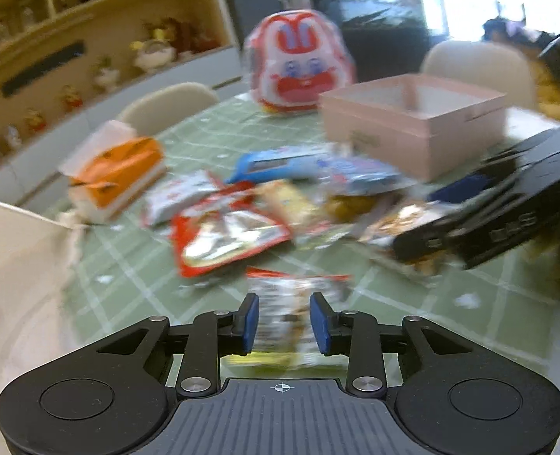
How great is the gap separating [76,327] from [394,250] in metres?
0.281

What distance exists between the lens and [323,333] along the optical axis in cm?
10.3

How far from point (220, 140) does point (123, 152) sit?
7.25 inches

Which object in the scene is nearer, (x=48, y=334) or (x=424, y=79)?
(x=48, y=334)

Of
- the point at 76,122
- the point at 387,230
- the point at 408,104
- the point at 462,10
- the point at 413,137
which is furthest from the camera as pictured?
the point at 462,10

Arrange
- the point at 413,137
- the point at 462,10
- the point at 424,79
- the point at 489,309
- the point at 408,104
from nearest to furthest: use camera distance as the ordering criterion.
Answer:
1. the point at 489,309
2. the point at 413,137
3. the point at 424,79
4. the point at 408,104
5. the point at 462,10

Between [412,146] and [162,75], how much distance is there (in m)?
1.285

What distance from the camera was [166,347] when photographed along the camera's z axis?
0.084m

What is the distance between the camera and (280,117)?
21.30 inches

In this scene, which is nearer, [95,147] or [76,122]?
[95,147]

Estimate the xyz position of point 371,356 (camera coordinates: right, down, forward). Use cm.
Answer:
(2.5, 3.5, 7.1)

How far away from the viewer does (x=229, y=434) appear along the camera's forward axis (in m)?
0.044

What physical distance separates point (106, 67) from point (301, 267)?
1512 millimetres

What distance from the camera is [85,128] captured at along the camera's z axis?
38.85 inches

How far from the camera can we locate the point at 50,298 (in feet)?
0.854

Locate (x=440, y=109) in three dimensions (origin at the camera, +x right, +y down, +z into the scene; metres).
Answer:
(0.264, -0.194, 0.399)

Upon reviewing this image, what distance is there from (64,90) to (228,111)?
1.101 meters

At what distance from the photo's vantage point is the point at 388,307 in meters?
0.173

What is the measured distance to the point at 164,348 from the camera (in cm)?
8.1

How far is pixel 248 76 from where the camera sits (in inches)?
20.06

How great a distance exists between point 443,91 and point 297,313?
427 millimetres

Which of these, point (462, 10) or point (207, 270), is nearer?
point (207, 270)

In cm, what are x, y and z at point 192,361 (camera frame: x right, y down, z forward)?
(-2.3, 3.5, 6.9)
